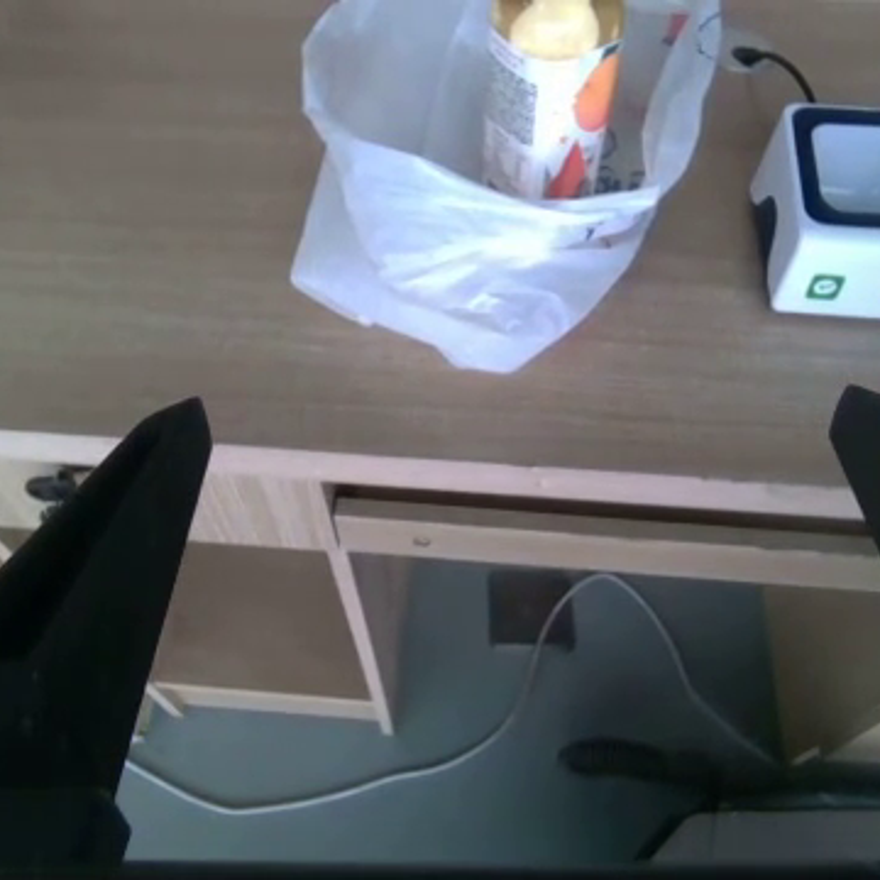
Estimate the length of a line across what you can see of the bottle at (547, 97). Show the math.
Actual size ~ 6.4 cm
Endpoints: (487, 94), (611, 102)
Size in the image = sqrt((611 - 487)**2 + (102 - 94)**2) = 124 px
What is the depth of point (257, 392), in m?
0.42
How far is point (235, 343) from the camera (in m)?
0.44
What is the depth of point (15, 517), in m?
0.53
